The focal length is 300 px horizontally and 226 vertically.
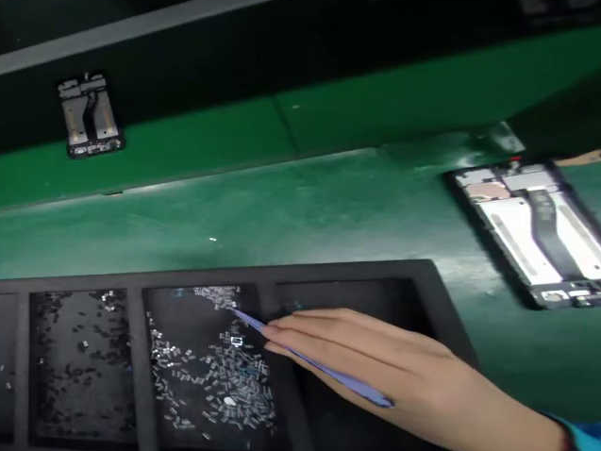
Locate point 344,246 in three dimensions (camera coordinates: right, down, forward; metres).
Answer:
(0.038, 0.028, 0.371)

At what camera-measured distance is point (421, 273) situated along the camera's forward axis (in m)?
0.35

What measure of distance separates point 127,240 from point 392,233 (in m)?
0.25

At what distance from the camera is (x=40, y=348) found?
0.737 feet

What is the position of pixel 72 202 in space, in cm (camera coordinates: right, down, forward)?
(-23.0, -4.2, 29.5)

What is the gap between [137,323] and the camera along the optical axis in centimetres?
25.1

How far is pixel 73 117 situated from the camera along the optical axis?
333 millimetres

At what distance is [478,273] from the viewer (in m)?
0.41

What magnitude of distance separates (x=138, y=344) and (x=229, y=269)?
12.4 centimetres

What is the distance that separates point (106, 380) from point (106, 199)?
0.838ft

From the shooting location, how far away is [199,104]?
39.2 cm

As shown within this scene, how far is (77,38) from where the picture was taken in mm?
369

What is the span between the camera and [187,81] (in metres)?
0.39

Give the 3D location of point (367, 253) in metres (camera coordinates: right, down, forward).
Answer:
(0.055, 0.035, 0.377)

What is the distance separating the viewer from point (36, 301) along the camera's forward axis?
0.773ft

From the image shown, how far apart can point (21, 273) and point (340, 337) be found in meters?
0.30

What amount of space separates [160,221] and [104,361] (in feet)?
0.66
